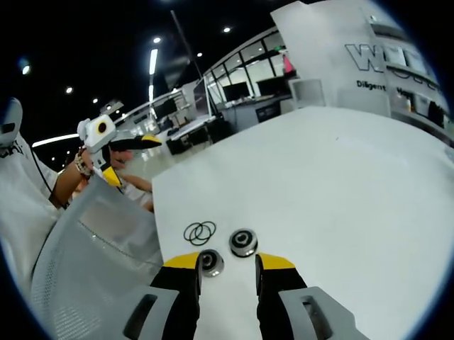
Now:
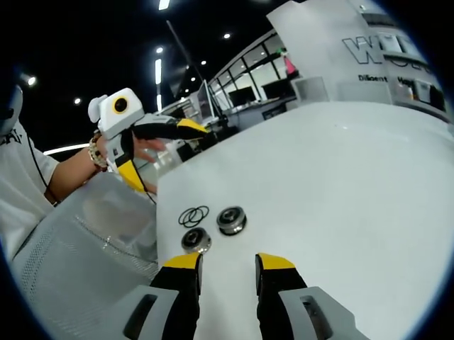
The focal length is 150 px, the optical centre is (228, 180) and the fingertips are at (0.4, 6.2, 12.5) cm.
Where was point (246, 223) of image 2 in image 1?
[257, 245]
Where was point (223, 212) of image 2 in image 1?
[234, 234]
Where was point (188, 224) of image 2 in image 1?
[195, 242]
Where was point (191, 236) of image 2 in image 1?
[205, 259]
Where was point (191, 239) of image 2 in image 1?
[206, 262]
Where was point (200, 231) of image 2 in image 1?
[213, 254]
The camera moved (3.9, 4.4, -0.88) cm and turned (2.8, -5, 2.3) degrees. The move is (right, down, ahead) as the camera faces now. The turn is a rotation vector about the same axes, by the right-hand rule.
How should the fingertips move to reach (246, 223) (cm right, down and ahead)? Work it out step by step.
In image 1: (257, 245)
Lens distortion: too large to triangulate
Depth ≈ 20.6 cm
Right of the camera = (x - centre x) * depth / focal length = (246 - 228) * 20.6 / 150 = 2.5 cm
Down from the camera = (y - centre y) * depth / focal length = (223 - 180) * 20.6 / 150 = 5.9 cm
From the fingertips = (right, down, depth) - fingertips = (2.5, 5.9, 20.6) - (0.4, 6.2, 12.5) = (2.1, -0.3, 8.1) cm
If I closed now, would that point be between the fingertips? no
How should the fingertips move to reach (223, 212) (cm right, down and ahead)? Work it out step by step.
In image 1: (234, 234)
Lens distortion: too large to triangulate
Depth ≈ 21.8 cm
Right of the camera = (x - centre x) * depth / focal length = (223 - 228) * 21.8 / 150 = -0.7 cm
Down from the camera = (y - centre y) * depth / focal length = (212 - 180) * 21.8 / 150 = 4.7 cm
From the fingertips = (right, down, depth) - fingertips = (-0.7, 4.7, 21.8) - (0.4, 6.2, 12.5) = (-1.1, -1.5, 9.3) cm
If I closed now, would that point be between the fingertips? no
